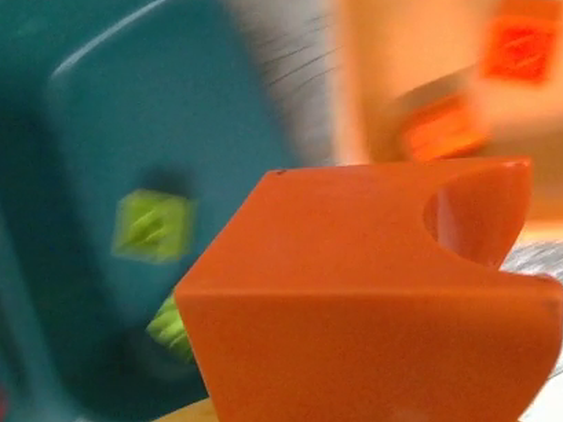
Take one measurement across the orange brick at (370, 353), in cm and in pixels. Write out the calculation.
Actual size ≈ 4.1 cm
Edge pixels: (198, 363), (561, 342)
Size in pixels = √((561 − 198)² + (363 − 342)²) = 364 px
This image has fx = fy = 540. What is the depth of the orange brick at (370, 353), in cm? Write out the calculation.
Distance from the camera = focal length × actual size / size in pixels = 540 × 4.1 / 364 = 6.1 cm
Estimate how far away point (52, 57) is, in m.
0.33
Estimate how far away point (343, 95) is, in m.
0.23
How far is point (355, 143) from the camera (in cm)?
22.5
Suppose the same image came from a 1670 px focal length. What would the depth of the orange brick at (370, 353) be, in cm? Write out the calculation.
Distance from the camera = focal length × actual size / size in pixels = 1670 × 4.1 / 364 = 18.8 cm
